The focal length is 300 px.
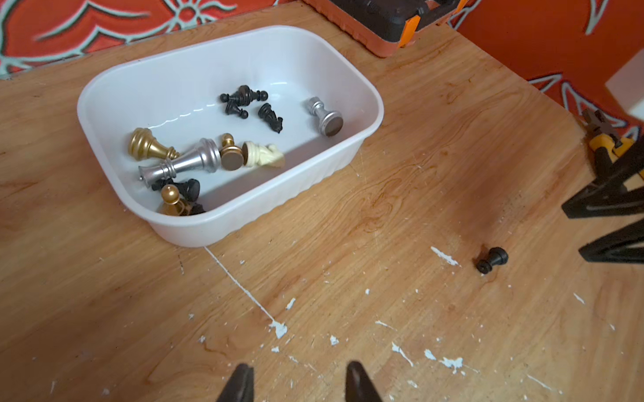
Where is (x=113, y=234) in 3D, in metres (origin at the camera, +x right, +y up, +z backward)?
(-0.174, -0.026, -0.231)

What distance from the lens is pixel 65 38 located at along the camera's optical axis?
0.33m

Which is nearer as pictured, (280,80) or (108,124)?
(108,124)

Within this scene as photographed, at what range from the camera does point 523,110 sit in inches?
18.57

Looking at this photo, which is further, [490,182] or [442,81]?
[442,81]

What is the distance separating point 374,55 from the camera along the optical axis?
1.505 ft

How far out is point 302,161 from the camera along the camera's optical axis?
0.32m

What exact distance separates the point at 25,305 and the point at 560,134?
0.64m

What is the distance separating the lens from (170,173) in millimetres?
249

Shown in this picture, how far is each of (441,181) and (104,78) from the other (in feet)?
1.14

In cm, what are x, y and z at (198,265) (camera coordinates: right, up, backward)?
(-10.3, -5.0, -23.6)

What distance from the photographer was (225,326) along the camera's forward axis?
21.7cm

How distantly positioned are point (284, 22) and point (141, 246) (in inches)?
14.71

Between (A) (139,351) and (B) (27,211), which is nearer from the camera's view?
(A) (139,351)

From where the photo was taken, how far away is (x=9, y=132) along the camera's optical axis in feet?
0.83

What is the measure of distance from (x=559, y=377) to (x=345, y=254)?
0.20 meters

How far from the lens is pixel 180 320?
0.694 ft
